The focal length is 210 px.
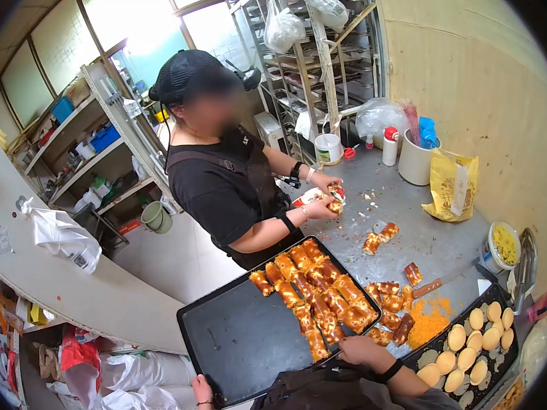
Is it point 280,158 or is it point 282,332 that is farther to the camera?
point 280,158

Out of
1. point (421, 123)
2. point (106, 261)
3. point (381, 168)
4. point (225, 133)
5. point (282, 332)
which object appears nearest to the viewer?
point (282, 332)

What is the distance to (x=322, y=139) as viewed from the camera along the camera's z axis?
1004mm

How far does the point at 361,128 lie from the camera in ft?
2.887

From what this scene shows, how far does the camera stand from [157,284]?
1.486 m

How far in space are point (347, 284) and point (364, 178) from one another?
53.3 centimetres

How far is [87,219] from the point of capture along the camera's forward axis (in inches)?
55.71

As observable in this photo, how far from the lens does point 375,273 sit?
0.641 meters

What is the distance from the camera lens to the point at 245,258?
2.626 feet

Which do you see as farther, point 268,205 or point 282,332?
point 268,205

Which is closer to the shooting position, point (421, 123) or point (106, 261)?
point (421, 123)

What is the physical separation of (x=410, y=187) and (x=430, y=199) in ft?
0.392

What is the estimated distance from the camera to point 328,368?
38.3 cm

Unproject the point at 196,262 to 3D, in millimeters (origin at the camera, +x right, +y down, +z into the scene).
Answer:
(-688, 514, 1761)

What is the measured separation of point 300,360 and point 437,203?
73.4cm

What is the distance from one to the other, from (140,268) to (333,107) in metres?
2.080

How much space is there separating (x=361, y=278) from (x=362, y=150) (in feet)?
2.304

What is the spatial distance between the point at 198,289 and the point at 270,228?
1.216 meters

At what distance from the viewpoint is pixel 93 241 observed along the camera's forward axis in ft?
2.188

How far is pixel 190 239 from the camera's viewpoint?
1975 mm

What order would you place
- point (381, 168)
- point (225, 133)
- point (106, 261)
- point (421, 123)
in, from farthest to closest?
point (106, 261) → point (381, 168) → point (421, 123) → point (225, 133)

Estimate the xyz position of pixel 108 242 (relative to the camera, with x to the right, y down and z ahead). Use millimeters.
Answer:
(-2093, 463, 2031)

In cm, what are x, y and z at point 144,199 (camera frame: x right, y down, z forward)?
(-157.8, -7.7, 224.7)
